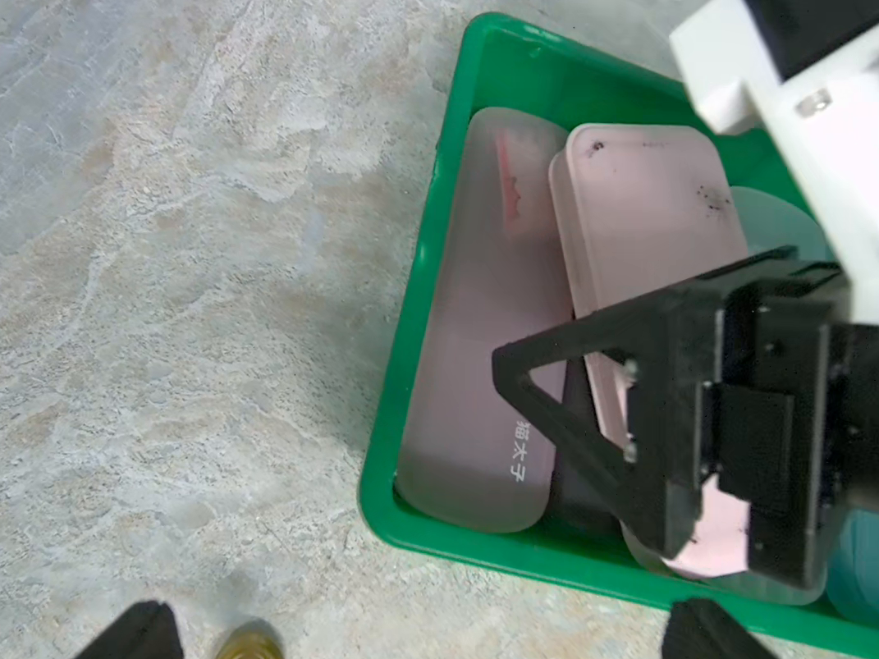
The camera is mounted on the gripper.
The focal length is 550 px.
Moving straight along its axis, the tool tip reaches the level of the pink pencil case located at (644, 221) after 20 centimeters.
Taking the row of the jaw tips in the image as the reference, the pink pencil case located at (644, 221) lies above it.
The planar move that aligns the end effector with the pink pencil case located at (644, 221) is 11 centimeters to the right and 0 centimeters up.
